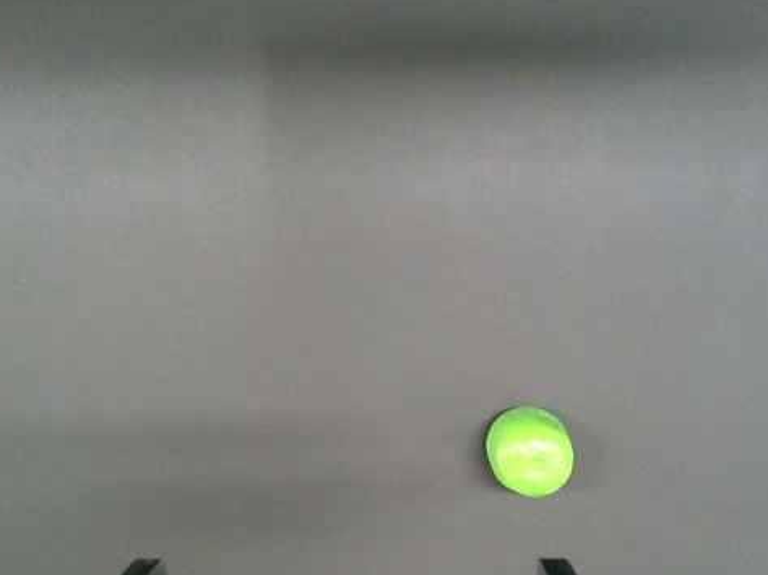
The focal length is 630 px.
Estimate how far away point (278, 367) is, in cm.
59.6
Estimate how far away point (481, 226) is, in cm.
56.7
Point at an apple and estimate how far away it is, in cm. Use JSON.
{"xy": [530, 450], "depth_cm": 53.2}
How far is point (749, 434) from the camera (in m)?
0.59
